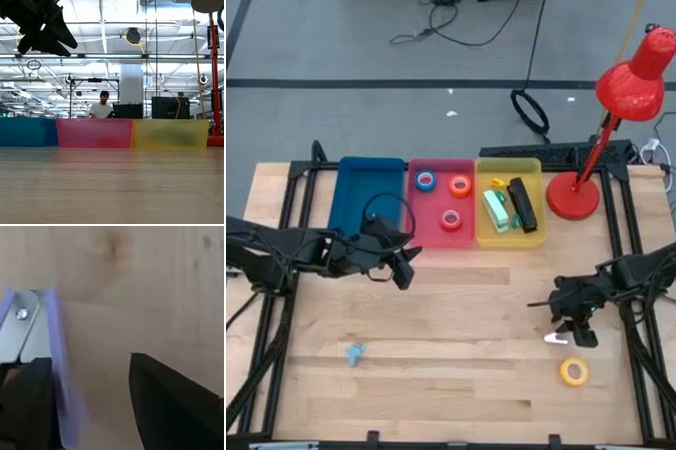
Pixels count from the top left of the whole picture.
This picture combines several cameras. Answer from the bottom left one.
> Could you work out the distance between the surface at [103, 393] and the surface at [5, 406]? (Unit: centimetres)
Approx. 5.9 cm
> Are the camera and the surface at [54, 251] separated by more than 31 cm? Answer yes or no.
No
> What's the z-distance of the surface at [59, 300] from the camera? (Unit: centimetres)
Approx. 12.7 cm
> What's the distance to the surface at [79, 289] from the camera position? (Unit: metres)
Approx. 0.127 m
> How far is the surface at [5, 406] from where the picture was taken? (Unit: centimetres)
Approx. 6.8 cm
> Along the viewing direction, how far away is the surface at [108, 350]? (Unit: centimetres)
Approx. 12.5 cm
